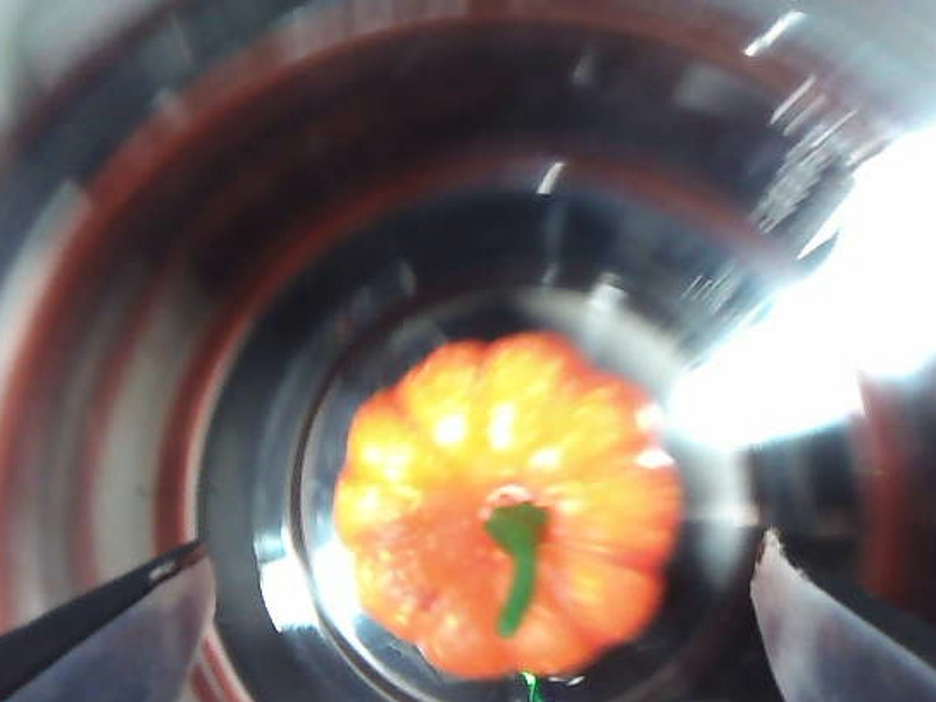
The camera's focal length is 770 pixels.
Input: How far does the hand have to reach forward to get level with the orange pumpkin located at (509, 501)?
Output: 0.03 m
